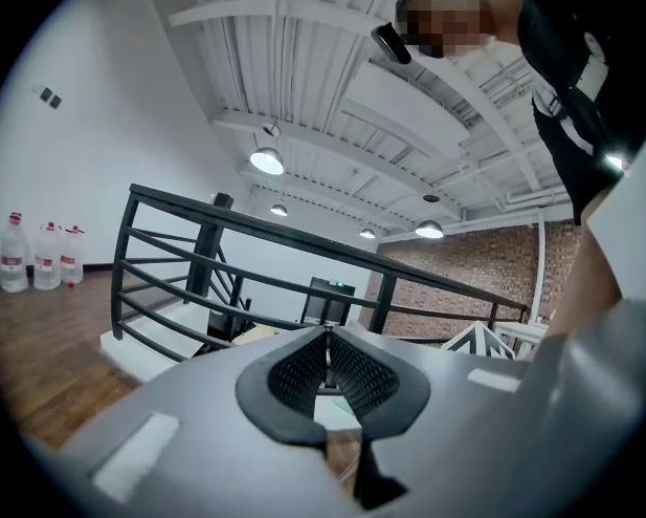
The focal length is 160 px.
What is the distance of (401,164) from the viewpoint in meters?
2.396

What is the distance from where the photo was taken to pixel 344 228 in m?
5.959

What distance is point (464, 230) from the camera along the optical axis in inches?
113.55

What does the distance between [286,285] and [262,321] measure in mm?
186

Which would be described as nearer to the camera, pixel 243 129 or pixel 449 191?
pixel 243 129

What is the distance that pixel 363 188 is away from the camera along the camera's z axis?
3650 millimetres

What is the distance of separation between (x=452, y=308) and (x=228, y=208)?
14.552ft

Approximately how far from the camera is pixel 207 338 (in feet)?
1.832

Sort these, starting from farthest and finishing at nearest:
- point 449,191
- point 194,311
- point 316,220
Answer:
point 316,220 > point 449,191 > point 194,311

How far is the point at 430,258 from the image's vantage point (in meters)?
3.816

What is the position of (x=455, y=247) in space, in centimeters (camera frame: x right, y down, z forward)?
(318.3, -24.4, 311.3)

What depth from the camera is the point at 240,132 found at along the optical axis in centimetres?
241.1

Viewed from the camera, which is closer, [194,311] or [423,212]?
[194,311]

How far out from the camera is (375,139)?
203.7 cm

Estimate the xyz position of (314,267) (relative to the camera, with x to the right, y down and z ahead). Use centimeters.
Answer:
(-30.9, 33.0, 579.8)

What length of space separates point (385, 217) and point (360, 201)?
3.092ft

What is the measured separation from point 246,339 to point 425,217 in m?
5.681

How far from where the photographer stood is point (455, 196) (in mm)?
2676

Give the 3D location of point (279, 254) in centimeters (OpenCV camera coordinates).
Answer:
(-154.8, -16.3, 544.4)

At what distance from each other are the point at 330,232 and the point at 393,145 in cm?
398.6

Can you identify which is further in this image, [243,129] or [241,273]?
[243,129]

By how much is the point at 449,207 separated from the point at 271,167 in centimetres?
365.7

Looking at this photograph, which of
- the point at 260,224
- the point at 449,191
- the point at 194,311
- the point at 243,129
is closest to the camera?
the point at 260,224
